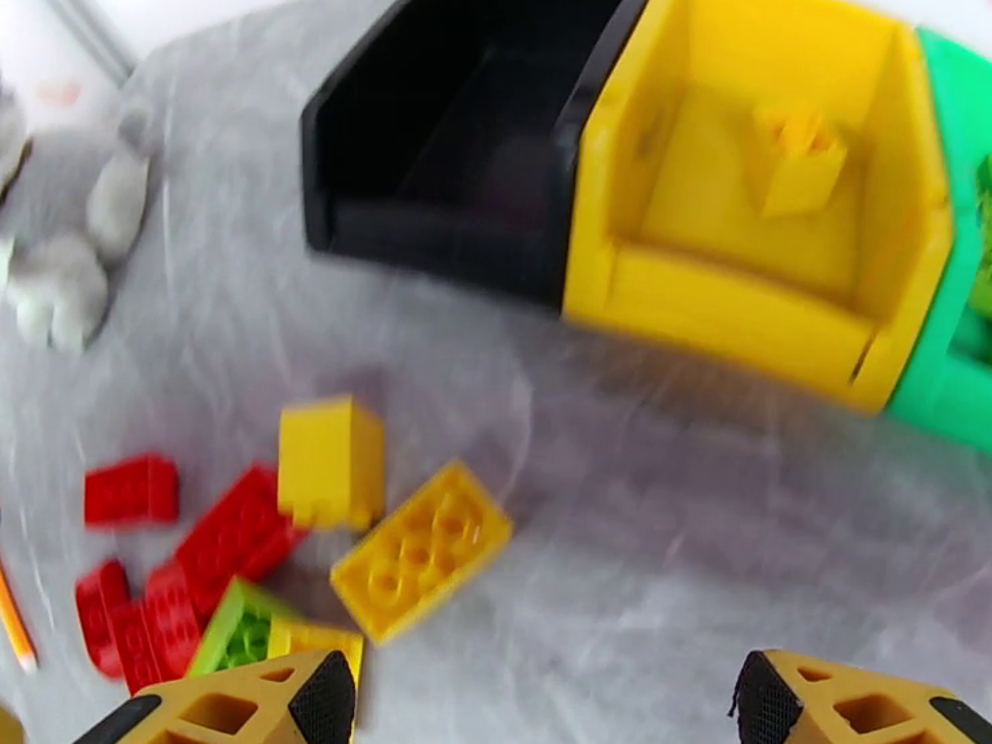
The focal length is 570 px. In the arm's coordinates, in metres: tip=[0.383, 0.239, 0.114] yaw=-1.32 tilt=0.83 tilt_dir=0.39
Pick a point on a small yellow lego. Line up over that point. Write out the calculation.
Small yellow lego: pixel (449, 530)
Going straight down, the gripper lands at: (593, 640)
Gap right in the image ≈ -0.048 m
Gap up in the image ≈ 0.040 m
Image right, in the arm's axes = (cos(yaw), sin(yaw)) = (cos(-1.32), sin(-1.32)) = (0.248, -0.969)
Image up, in the arm's axes = (-sin(yaw), cos(yaw)) = (0.969, 0.248)
Move = gap right × image right + gap up × image up = -0.048 × (0.248, -0.969) + 0.040 × (0.969, 0.248) = (0.027, 0.056) m
New position = tip + move = (0.383, 0.239) + (0.027, 0.056) = (0.410, 0.295) m
Length of the move = √(0.027² + 0.056²) = 0.062 m
Already lined up (within 0.02 m)? 0.062 ≥ 0.02, so no
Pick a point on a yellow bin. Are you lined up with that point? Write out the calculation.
Yellow bin: pixel (762, 207)
Going straight down, the gripper lands at: (593, 640)
Gap right in the image ≈ 0.082 m
Gap up in the image ≈ 0.171 m
Image right, in the arm's axes = (cos(yaw), sin(yaw)) = (cos(-1.32), sin(-1.32)) = (0.248, -0.969)
Image up, in the arm's axes = (-sin(yaw), cos(yaw)) = (0.969, 0.248)
Move = gap right × image right + gap up × image up = 0.082 × (0.248, -0.969) + 0.171 × (0.969, 0.248) = (0.186, -0.037) m
New position = tip + move = (0.383, 0.239) + (0.186, -0.037) = (0.569, 0.202) m
Length of the move = √(0.186² + (-0.037)²) = 0.190 m
Lined up (within 0.02 m)? 0.190 ≥ 0.02, so no
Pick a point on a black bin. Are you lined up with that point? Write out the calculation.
Black bin: pixel (441, 133)
Going straight down, the gripper lands at: (593, 640)
Gap right in the image ≈ -0.068 m
Gap up in the image ≈ 0.241 m
Image right, in the arm's axes = (cos(yaw), sin(yaw)) = (cos(-1.32), sin(-1.32)) = (0.248, -0.969)
Image up, in the arm's axes = (-sin(yaw), cos(yaw)) = (0.969, 0.248)
Move = gap right × image right + gap up × image up = -0.068 × (0.248, -0.969) + 0.241 × (0.969, 0.248) = (0.217, 0.126) m
New position = tip + move = (0.383, 0.239) + (0.217, 0.126) = (0.600, 0.365) m
Length of the move = √(0.217² + 0.126²) = 0.251 m
Lined up (within 0.02 m)? 0.251 ≥ 0.02, so no
